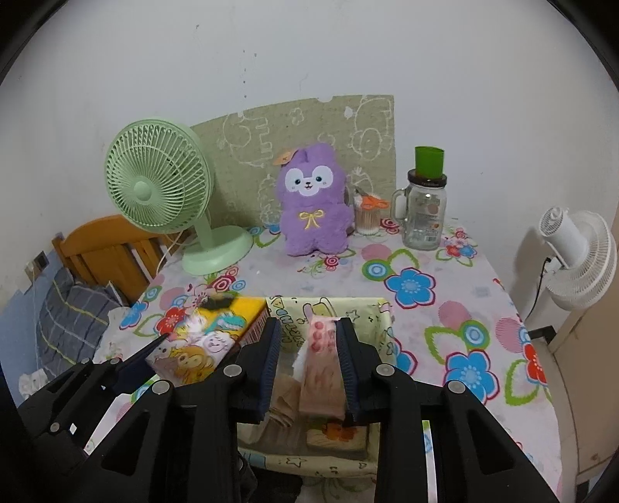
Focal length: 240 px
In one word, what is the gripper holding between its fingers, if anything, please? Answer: Nothing
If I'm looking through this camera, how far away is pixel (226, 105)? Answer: 41.6 centimeters
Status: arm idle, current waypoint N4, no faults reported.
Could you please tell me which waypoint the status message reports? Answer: Waypoint N4
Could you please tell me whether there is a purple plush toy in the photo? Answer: Yes, there is a purple plush toy on the table.
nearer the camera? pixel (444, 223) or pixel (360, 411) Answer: pixel (360, 411)
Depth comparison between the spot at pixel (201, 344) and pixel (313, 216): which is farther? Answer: pixel (313, 216)
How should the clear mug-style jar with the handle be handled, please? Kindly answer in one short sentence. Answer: Grip it gently but securely around its body and keep it upright, as it may be breakable.
